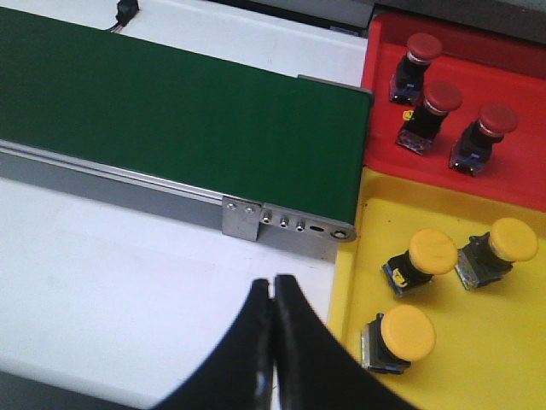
- Say whether I should move up or down, in my camera's view, to point at the yellow tray at (495, 368).
= down
- What's the approach-axis offset to the red tray at (520, 175) from the fingertips in cm? Just the number.
= 34.8
- How far to go forward till I'm level with the yellow tray at (495, 368) in cm? Just the number.
= 18.7
- If the hand keeps moving straight where it points, how far until the fingertips are level with the metal end bracket at (243, 218) in cm? Just the number.
= 23.6
- How far should you strafe to line up with the yellow tray at (495, 368) in cm?
= right by 18.5
- The red tray at (520, 175) sideways from the fingers: how far in cm?
= right by 27.0
- what sideways move puts the gripper in line with the metal end bracket at (243, 218) in cm?
= left by 2.8
